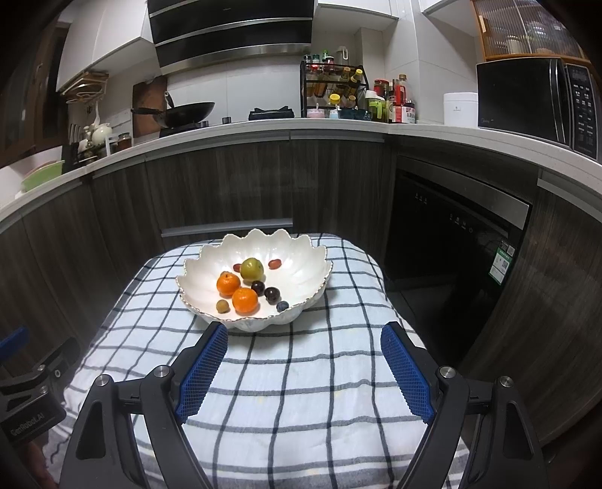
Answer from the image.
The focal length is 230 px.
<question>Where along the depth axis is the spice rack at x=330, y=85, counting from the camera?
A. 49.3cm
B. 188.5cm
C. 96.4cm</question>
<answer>C</answer>
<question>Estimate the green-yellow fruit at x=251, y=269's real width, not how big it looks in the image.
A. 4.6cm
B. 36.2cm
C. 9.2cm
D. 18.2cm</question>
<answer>A</answer>
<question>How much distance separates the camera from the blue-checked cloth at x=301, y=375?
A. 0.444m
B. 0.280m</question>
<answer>B</answer>
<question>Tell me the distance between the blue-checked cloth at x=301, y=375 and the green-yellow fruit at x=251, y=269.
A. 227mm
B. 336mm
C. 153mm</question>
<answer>A</answer>
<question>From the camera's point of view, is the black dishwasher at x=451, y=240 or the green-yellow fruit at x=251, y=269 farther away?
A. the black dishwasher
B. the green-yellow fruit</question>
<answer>A</answer>
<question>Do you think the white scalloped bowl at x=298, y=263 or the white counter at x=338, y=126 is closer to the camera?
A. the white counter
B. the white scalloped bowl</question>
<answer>B</answer>
